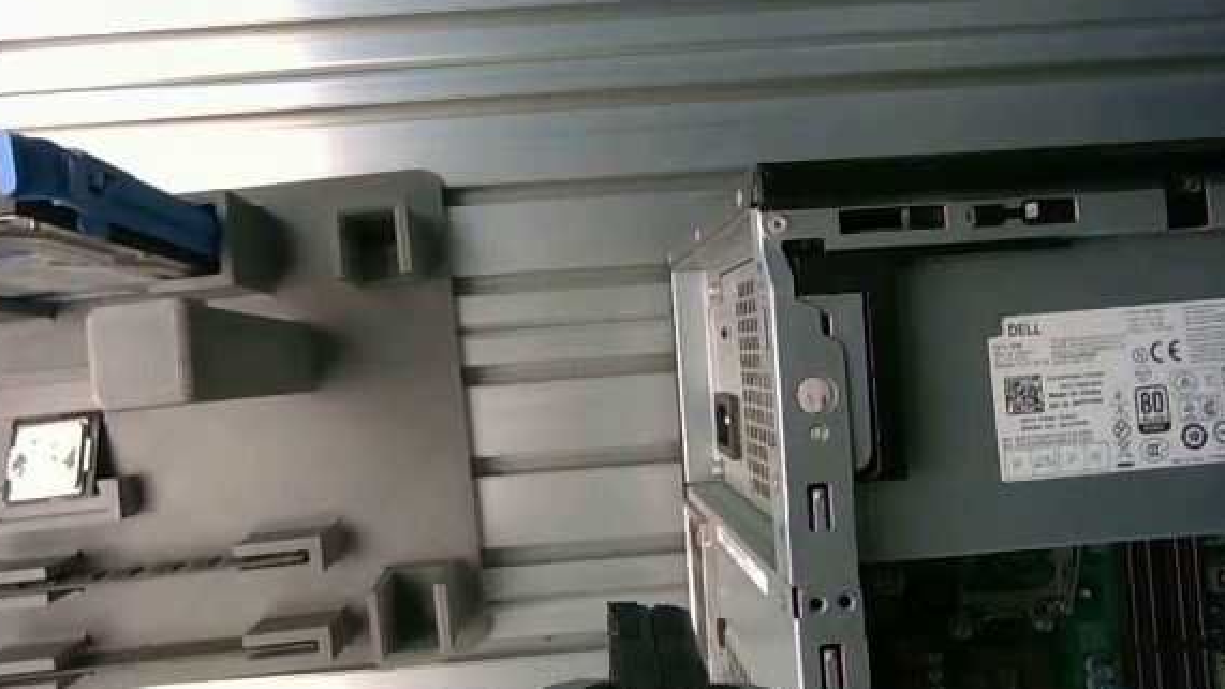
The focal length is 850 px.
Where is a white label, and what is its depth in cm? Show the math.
Location: (1131, 385)
Endpoints: (1128, 308), (1142, 469)
Span in pixels = sqrt((1142 - 1128)^2 + (469 - 308)^2) = 162 px
Physical span ≈ 4.2 cm
Distance from the camera = focal length * physical span / span in pixels = 850 * 4.2 / 162 = 22.0 cm
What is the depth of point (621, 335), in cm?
37.3
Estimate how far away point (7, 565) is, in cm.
34.6
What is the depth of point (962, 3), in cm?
38.3
